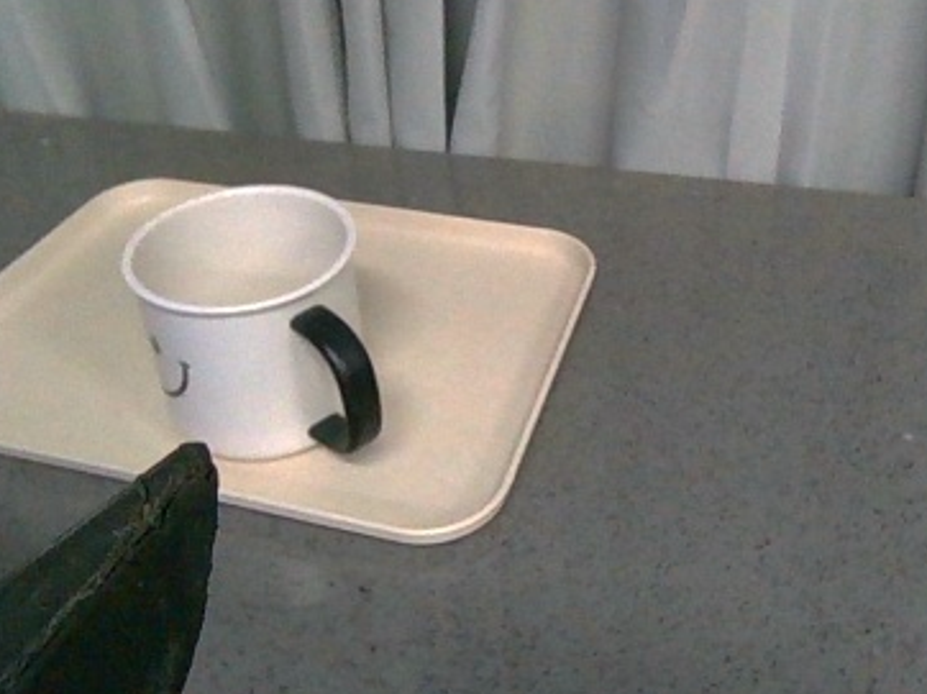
Question: Q: lateral offset of the mug from the end effector's fingertips. Measure in cm.
Answer: Left by 15.8 cm.

Question: Question for the scene: gripper goes 50 cm ahead in its facing direction — is the mug still beyond it?
Answer: Nope.

